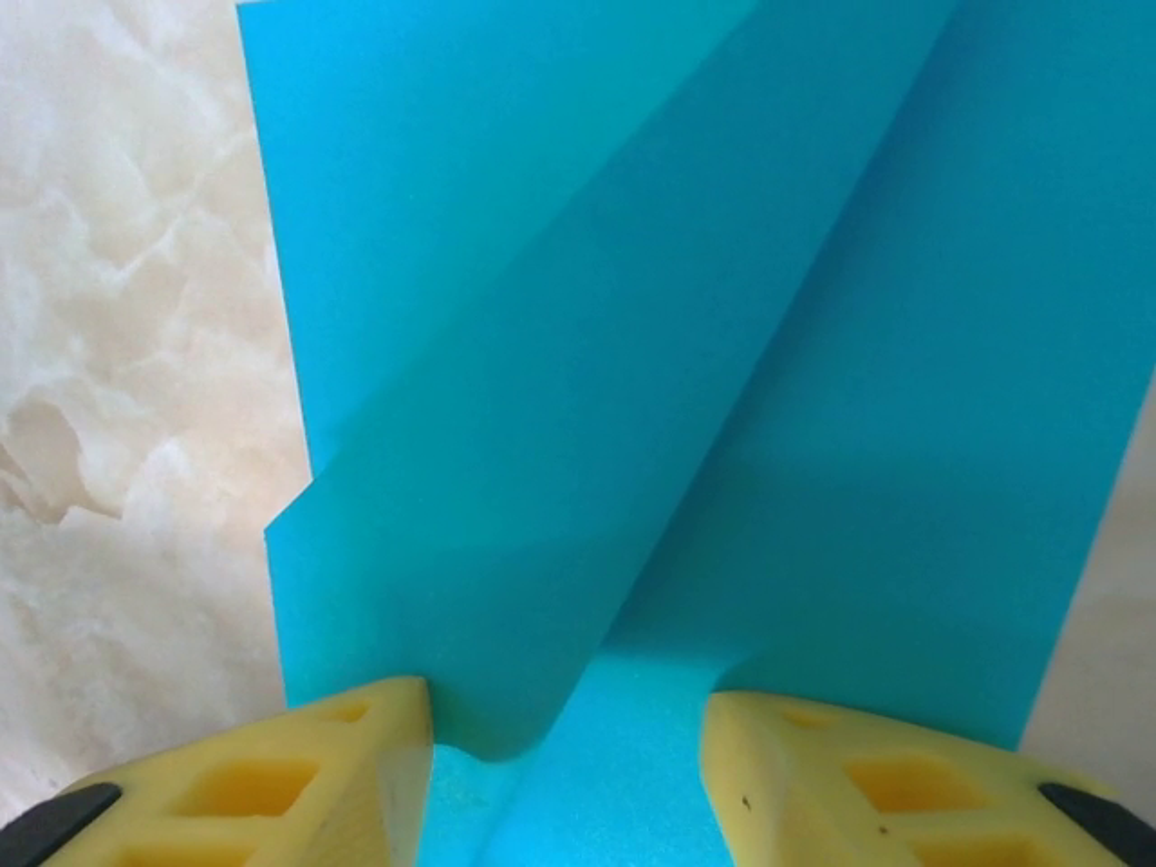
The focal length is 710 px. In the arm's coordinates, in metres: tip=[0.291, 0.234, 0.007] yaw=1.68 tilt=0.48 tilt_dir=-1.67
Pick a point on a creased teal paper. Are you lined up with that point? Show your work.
Creased teal paper: pixel (876, 542)
Going straight down, the gripper lands at: (594, 693)
Error right in the image ≈ 0.031 m
Error up in the image ≈ 0.030 m
Image right, in the arm's axes = (cos(yaw), sin(yaw)) = (cos(1.68), sin(1.68)) = (-0.109, 0.994)
Image up, in the arm's axes = (-sin(yaw), cos(yaw)) = (-0.994, -0.109)
Move = error right · image right + error up · image up = 0.031 · (-0.109, 0.994) + 0.030 · (-0.994, -0.109) = (-0.033, 0.028) m
Target = tip + move = (0.291, 0.234) + (-0.033, 0.028) = (0.258, 0.262) m
Distance to move = √((-0.033)² + 0.028²) = 0.043 m
Lined up (within 0.02 m)? 0.043 ≥ 0.02, so no
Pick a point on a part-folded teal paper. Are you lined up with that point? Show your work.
Part-folded teal paper: pixel (584, 524)
Going straight down, the gripper lands at: (594, 693)
Error right in the image ≈ -0.001 m
Error up in the image ≈ 0.025 m
Image right, in the arm's axes = (cos(yaw), sin(yaw)) = (cos(1.68), sin(1.68)) = (-0.109, 0.994)
Image up, in the arm's axes = (-sin(yaw), cos(yaw)) = (-0.994, -0.109)
Move = error right · image right + error up · image up = -0.001 · (-0.109, 0.994) + 0.025 · (-0.994, -0.109) = (-0.025, -0.004) m
Target = tip + move = (0.291, 0.234) + (-0.025, -0.004) = (0.266, 0.230) m
Distance to move = √((-0.025)² + (-0.004)²) = 0.025 m
Lined up (within 0.02 m)? 0.025 ≥ 0.02, so no
